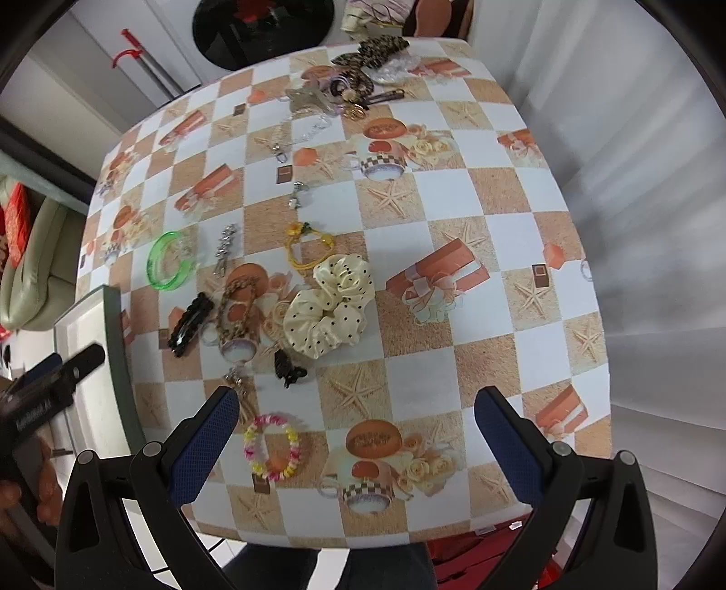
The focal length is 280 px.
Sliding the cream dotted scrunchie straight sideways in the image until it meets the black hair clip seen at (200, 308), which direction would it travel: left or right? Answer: Left.
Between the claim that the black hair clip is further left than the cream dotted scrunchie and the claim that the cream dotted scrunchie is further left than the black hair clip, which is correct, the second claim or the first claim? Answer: The first claim.
